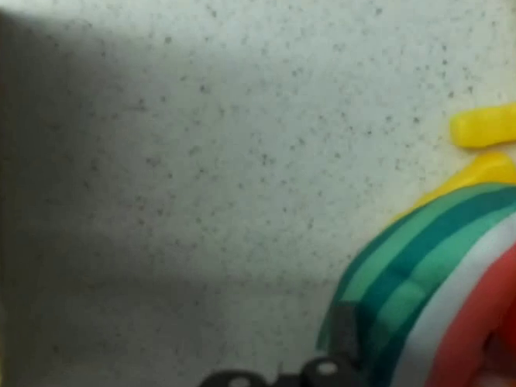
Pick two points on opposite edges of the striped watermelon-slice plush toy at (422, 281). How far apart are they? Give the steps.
True span ≈ 4.6 cm
Endpoints: (361, 250), (501, 321)
Span in the image = √((501 - 361)² + (321 - 250)²) = 157 px
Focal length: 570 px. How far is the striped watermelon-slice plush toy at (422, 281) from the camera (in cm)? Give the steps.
Distance = focal length · true span / span in the image = 570 · 4.6 / 157 = 16.7 cm
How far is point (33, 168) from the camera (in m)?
0.19
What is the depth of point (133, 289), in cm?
20.8
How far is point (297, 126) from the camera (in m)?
0.20
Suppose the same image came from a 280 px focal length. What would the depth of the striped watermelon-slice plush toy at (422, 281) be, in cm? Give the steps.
Distance = focal length · true span / span in the image = 280 · 4.6 / 157 = 8.2 cm
